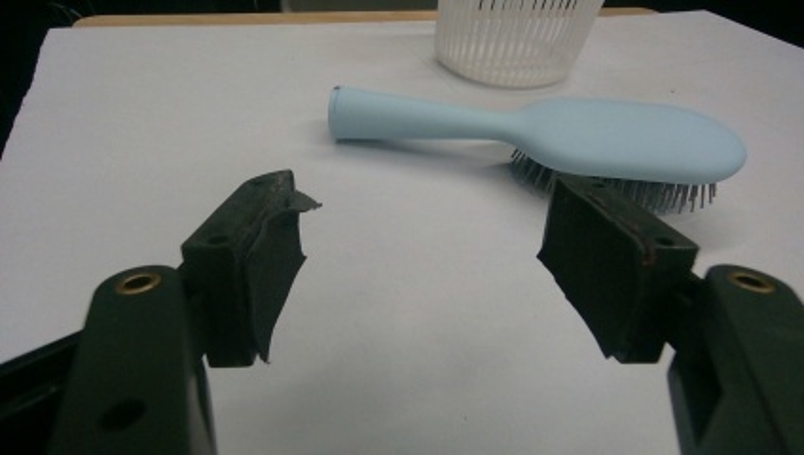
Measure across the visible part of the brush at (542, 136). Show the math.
Real size: about 21.7 cm
Opposite edges: (330, 98), (736, 172)
Size in pixels = sqrt((736 - 330)^2 + (172 - 98)^2) = 413 px
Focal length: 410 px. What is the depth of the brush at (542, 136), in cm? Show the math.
Distance from the camera = focal length * real size / size in pixels = 410 * 21.7 / 413 = 21.5 cm
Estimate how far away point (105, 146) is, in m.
0.22
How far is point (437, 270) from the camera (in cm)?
18.5
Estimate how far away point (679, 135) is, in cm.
21.4
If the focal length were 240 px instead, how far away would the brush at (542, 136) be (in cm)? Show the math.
Distance from the camera = focal length * real size / size in pixels = 240 * 21.7 / 413 = 12.6 cm
